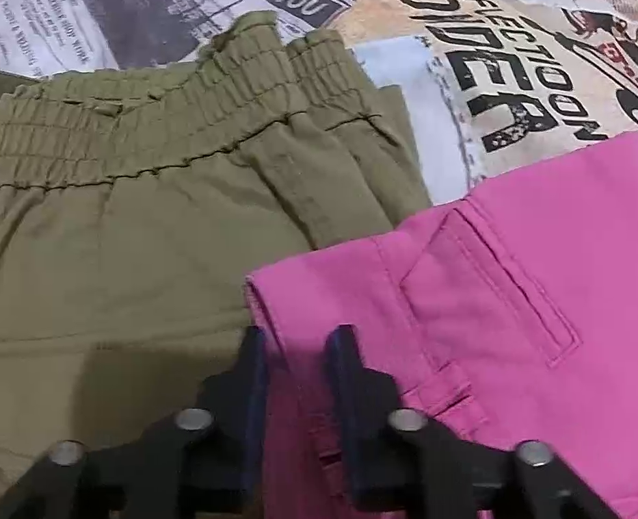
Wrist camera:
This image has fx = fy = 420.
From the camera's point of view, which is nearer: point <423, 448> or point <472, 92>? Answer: Between point <472, 92> and point <423, 448>, the nearer to the camera turns out to be point <423, 448>.
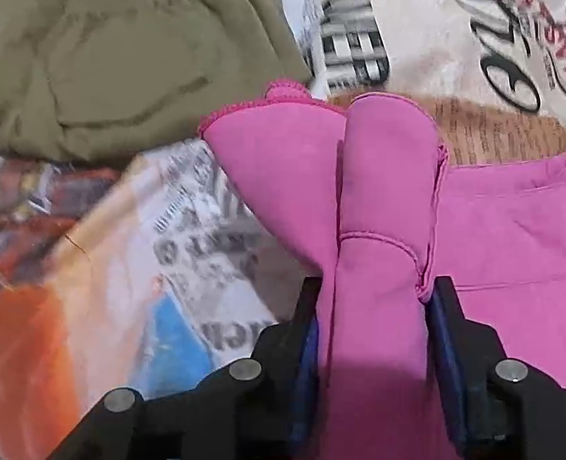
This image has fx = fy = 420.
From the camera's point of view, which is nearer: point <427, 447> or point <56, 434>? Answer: Between point <56, 434> and point <427, 447>, the nearer to the camera turns out to be point <427, 447>.
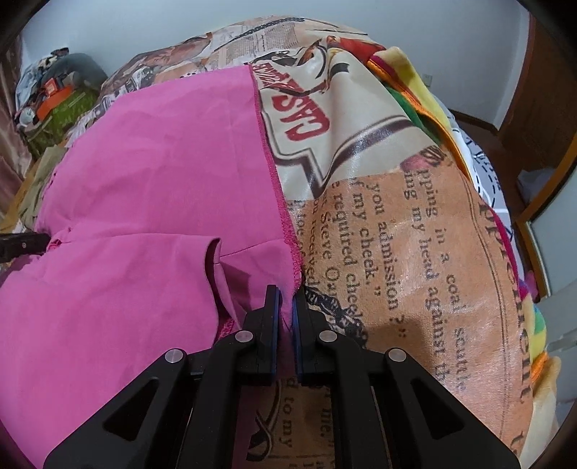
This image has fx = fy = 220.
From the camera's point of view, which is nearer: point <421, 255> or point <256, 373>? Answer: Between point <256, 373> and point <421, 255>, the nearer to the camera turns out to be point <256, 373>.
